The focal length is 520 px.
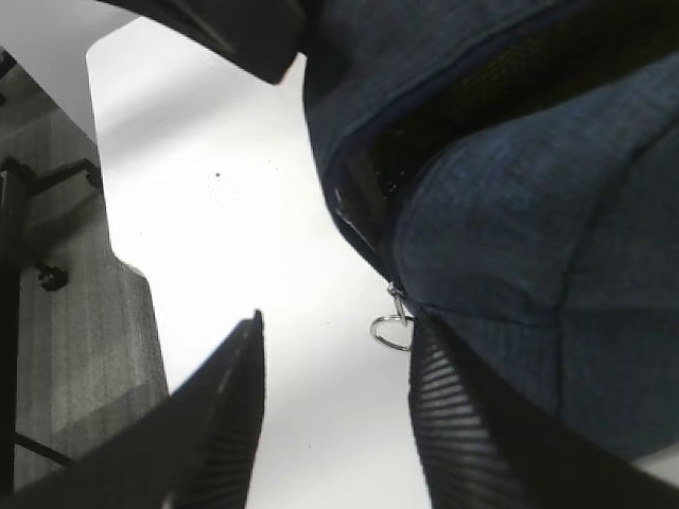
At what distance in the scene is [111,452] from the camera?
0.07 meters

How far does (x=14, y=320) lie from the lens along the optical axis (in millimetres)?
458

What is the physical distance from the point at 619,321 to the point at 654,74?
8.2cm

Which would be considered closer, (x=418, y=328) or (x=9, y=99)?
(x=418, y=328)

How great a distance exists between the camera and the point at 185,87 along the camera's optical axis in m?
0.56

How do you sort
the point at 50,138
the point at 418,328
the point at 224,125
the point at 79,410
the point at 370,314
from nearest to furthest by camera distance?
the point at 418,328 → the point at 370,314 → the point at 224,125 → the point at 79,410 → the point at 50,138

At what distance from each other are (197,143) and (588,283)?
412 mm

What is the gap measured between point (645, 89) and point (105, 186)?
0.48 m

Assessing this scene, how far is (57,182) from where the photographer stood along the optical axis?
216.2cm

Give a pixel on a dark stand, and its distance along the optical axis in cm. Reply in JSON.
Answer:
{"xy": [42, 276], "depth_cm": 185.9}

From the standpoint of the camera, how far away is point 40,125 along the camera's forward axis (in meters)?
2.58

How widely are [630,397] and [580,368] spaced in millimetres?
22

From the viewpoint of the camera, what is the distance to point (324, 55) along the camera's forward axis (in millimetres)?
170

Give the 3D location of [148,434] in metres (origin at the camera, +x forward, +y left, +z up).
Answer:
(0.073, 0.027, -0.028)

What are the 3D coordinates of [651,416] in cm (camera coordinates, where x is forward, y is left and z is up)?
(18.6, -11.0, -6.4)

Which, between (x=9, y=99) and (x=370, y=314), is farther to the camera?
(x=9, y=99)

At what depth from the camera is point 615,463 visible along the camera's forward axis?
0.07 metres

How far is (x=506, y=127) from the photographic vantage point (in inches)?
5.55
